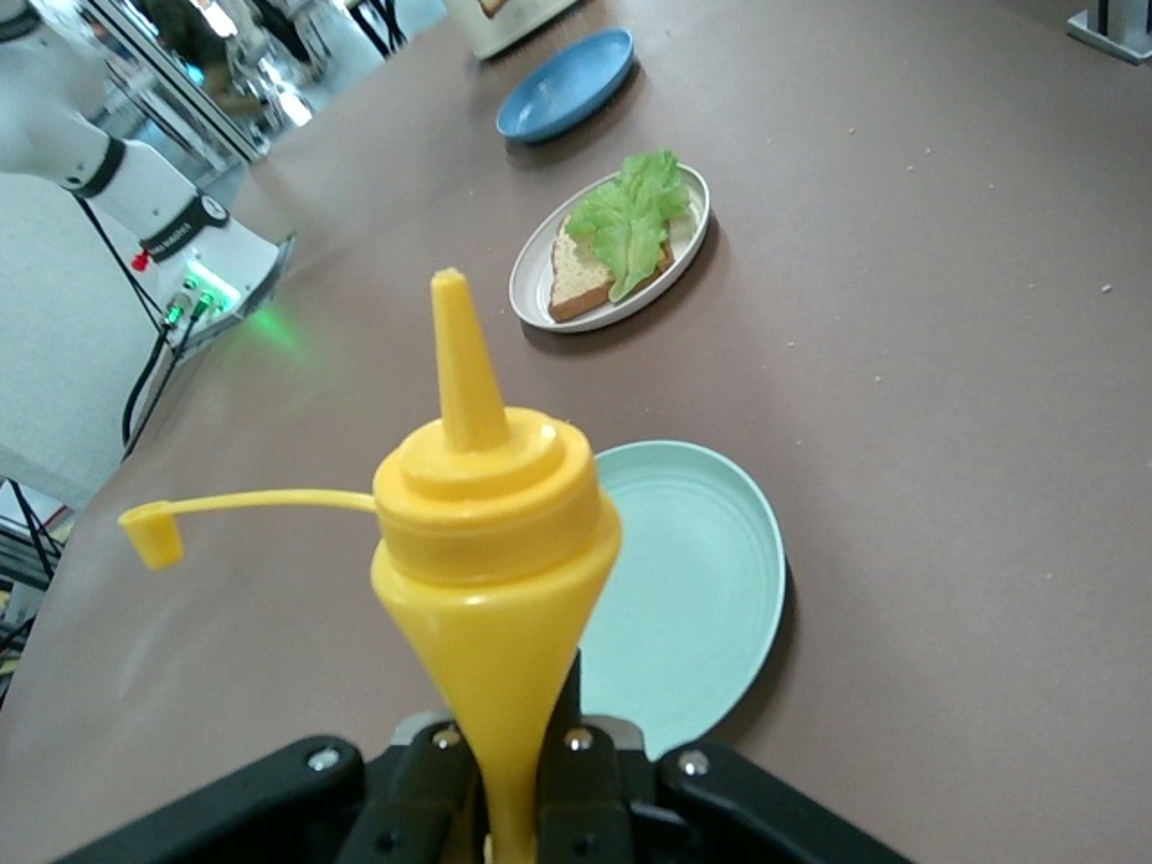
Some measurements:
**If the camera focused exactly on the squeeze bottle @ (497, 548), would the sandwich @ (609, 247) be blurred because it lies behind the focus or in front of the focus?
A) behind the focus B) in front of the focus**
A

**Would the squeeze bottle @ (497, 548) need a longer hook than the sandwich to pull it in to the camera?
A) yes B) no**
B

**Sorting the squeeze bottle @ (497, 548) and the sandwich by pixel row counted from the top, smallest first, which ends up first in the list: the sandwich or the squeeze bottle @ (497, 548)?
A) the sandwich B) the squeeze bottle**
A

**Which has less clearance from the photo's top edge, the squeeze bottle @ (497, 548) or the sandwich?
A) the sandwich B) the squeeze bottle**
A

